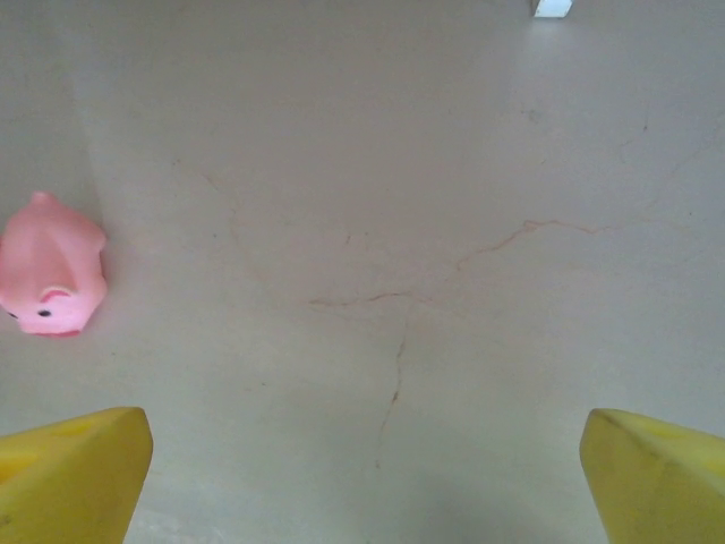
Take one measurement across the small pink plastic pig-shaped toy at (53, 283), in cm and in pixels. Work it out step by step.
Physical size ≈ 4.8 cm
Edges: (53, 196), (53, 336)
Apparent size = 336 - 196 = 140 px
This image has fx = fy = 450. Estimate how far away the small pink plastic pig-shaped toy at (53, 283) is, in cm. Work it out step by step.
Distance from the camera = focal length * physical size / apparent size = 450 * 4.8 / 140 = 15.4 cm
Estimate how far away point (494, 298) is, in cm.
15.3
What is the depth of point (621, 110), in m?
0.161
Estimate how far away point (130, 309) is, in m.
0.165
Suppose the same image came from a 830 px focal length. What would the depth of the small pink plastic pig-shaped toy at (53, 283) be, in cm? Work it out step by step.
Distance from the camera = focal length * physical size / apparent size = 830 * 4.8 / 140 = 28.5 cm
